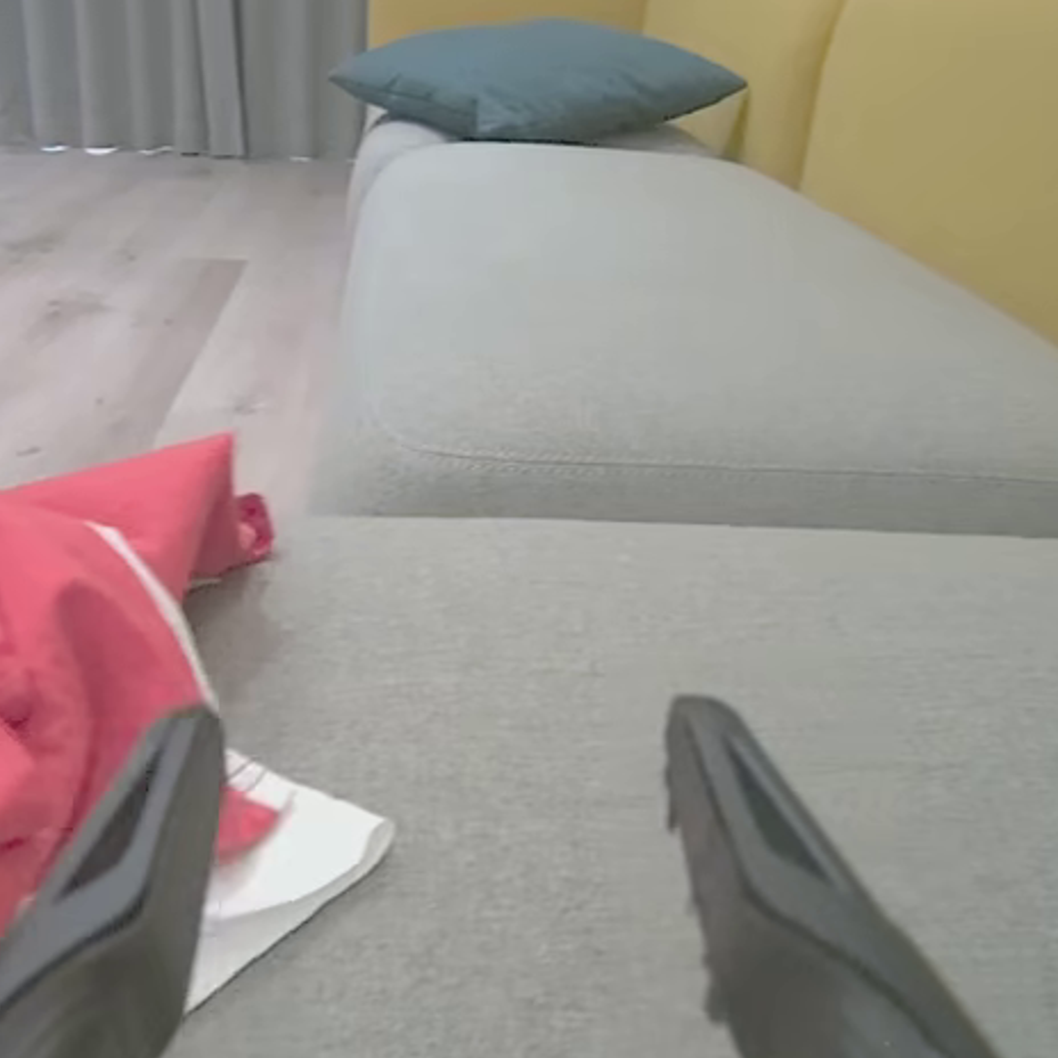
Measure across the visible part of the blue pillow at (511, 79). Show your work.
Actual size ≈ 64.5 cm
Edge pixels: (331, 79), (742, 79)
Apparent size = 742 - 331 = 411 px
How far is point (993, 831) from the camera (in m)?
0.291
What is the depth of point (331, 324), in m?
1.993
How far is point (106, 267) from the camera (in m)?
2.251
